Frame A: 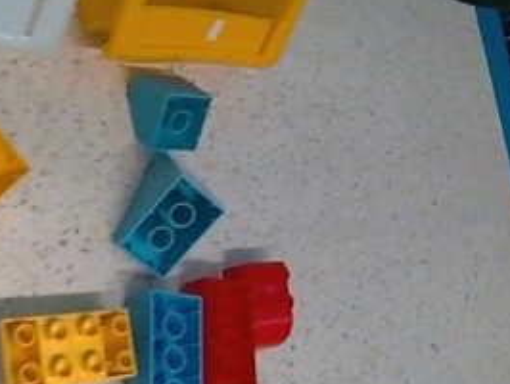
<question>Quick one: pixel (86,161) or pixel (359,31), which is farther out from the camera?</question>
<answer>Looks like pixel (359,31).</answer>
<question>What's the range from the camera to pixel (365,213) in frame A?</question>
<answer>That's 52.6 cm.</answer>
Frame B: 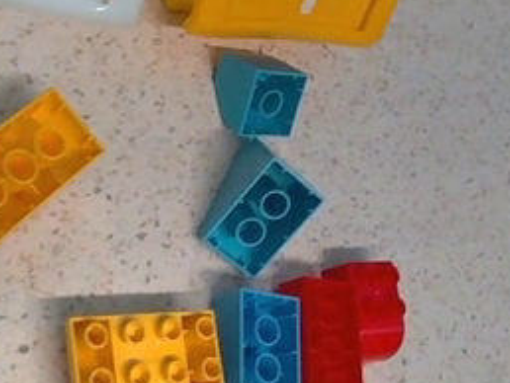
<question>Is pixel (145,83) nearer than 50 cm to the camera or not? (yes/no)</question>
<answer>Yes</answer>
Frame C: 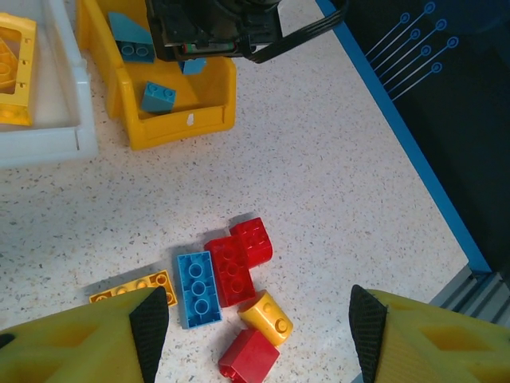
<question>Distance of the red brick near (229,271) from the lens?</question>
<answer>Somewhere near 30.0 cm.</answer>
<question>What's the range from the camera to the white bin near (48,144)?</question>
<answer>24.9 cm from the camera.</answer>
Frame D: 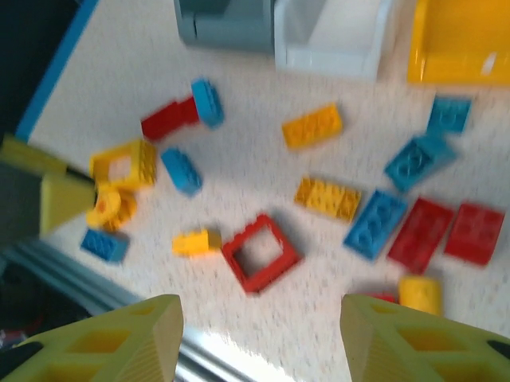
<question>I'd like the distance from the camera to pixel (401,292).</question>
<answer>Its depth is about 26.2 cm.</answer>
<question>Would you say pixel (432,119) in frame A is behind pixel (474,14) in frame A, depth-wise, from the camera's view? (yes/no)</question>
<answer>No</answer>
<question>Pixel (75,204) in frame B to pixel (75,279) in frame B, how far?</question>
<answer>About 3.1 cm, straight-line.</answer>
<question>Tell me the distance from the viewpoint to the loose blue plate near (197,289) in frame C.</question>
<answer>The loose blue plate near (197,289) in frame C sits about 28.1 cm away.</answer>
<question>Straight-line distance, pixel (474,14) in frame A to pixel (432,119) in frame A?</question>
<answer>16.0 cm</answer>
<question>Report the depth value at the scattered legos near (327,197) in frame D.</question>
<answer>It's about 31.4 cm away.</answer>
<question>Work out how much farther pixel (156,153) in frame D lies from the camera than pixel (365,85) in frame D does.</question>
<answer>9.6 cm.</answer>
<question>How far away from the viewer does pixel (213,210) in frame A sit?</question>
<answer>37.5 cm.</answer>
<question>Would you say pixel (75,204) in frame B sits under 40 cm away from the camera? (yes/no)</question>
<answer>Yes</answer>
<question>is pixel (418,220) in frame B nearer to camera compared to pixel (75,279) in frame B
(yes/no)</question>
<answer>No</answer>
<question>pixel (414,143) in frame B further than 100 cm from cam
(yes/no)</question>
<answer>No</answer>
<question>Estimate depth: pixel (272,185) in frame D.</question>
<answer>Depth: 36.3 cm.</answer>
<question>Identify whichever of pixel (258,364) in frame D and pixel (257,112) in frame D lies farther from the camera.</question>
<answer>Pixel (257,112) in frame D is further away.</answer>
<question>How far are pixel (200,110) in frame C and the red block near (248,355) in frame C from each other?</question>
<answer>About 23.8 cm.</answer>
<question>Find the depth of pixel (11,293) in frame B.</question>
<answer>Approximately 27.7 cm.</answer>
